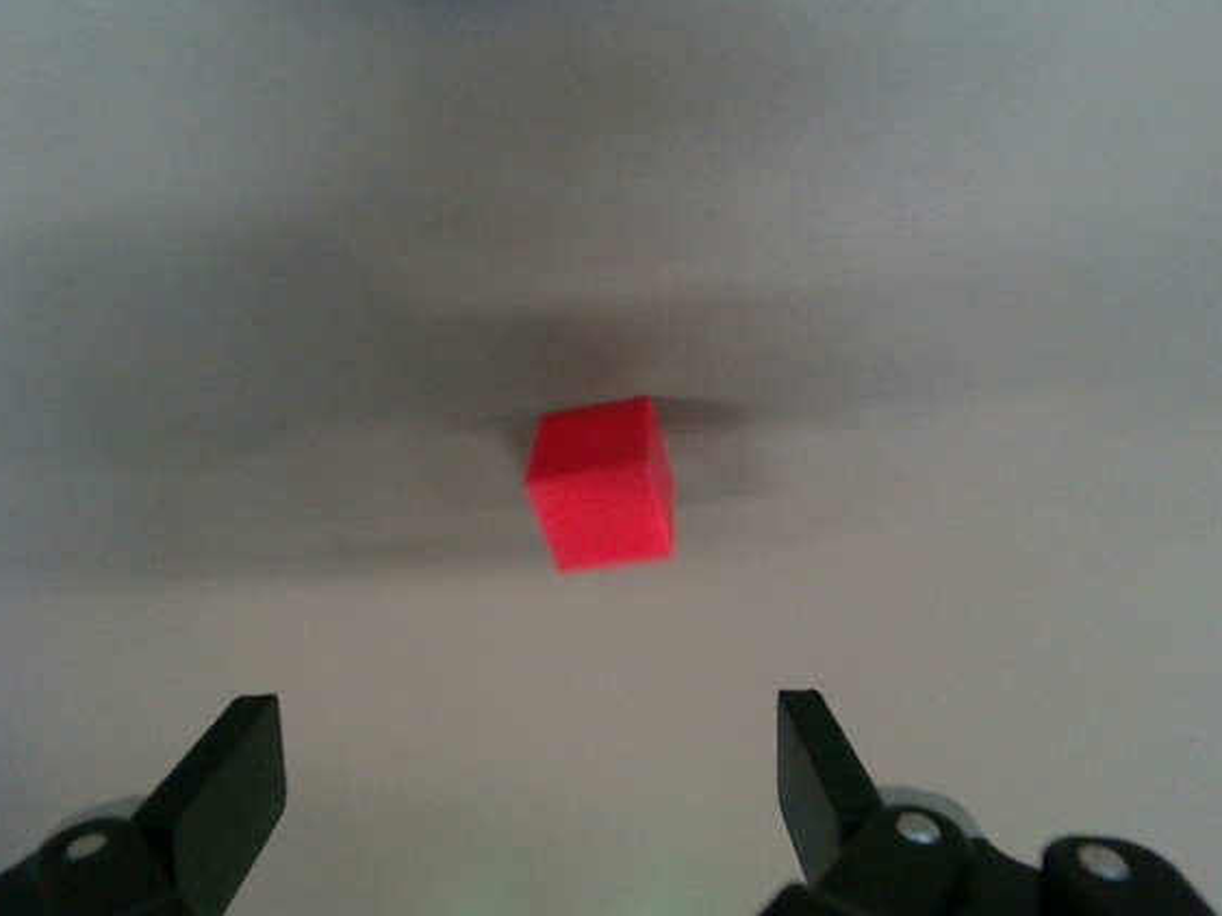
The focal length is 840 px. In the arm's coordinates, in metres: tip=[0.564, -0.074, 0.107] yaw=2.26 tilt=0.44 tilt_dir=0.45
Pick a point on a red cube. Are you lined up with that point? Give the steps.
Red cube: at (597, 480)
Spot straight below the gripper: (578, 447)
Error right in the picture ≈ 0.006 m
Error up in the picture ≈ -0.005 m
Picture right, in the arm's axes = (cos(yaw), sin(yaw)) = (cos(2.26), sin(2.26)) = (-0.636, 0.772)
Picture up, in the arm's axes = (-sin(yaw), cos(yaw)) = (-0.772, -0.636)
Move = error right × picture right + error up × picture up = 0.006 × (-0.636, 0.772) + (-0.005) × (-0.772, -0.636) = (0.000, 0.008) m
Goal = tip + move = (0.564, -0.074) + (0.000, 0.008) = (0.564, -0.066) m
Length of the move = √(0.000² + 0.008²) = 0.008 m
Lined up (within 0.02 m)? 0.008 < 0.02, so yes
